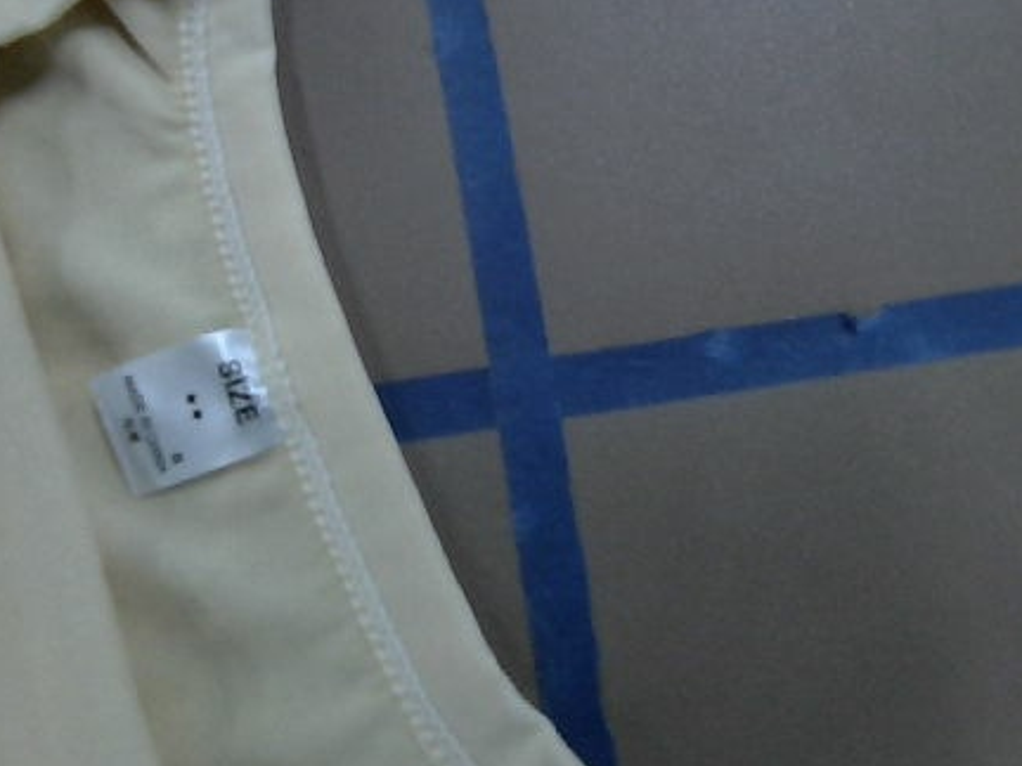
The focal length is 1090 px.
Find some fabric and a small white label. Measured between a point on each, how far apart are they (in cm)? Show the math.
Fabric: at (8, 173), depth ≈ 18.3 cm
Small white label: at (185, 412), depth ≈ 17.1 cm
Gap across the image ≈ 5.1 cm
Depth gap = 18.3 - 17.1 = 1.2 cm
Straight-line distance = sqrt(gap across the image^2 + depth gap^2) = sqrt(5.1^2 + 1.2^2) = 5.2 cm
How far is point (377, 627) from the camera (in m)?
0.163
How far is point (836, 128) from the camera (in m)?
0.179
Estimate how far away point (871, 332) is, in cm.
17.1
